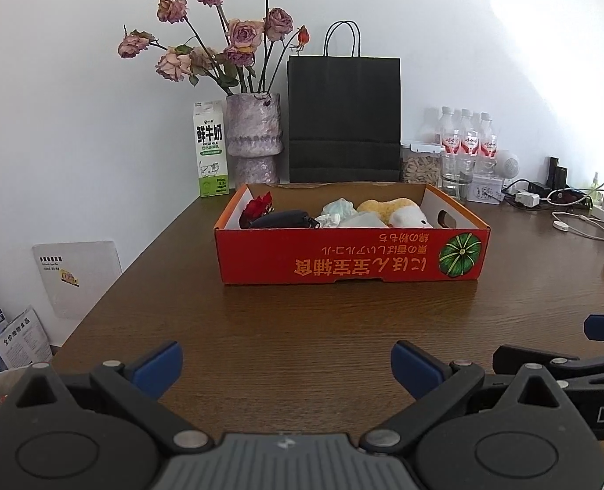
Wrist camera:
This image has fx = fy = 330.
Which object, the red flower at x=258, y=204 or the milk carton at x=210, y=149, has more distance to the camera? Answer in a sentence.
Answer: The milk carton is the farther one.
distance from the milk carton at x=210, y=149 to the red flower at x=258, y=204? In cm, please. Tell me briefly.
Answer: Estimated: 36.7 cm.
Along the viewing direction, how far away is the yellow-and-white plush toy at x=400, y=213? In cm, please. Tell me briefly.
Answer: Maybe 44.0 cm.
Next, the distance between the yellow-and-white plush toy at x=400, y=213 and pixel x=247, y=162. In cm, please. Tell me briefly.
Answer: Roughly 43.0 cm.
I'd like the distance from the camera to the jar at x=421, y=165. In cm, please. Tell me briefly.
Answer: About 73.5 cm.
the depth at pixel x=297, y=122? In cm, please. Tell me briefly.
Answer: About 70.7 cm from the camera.
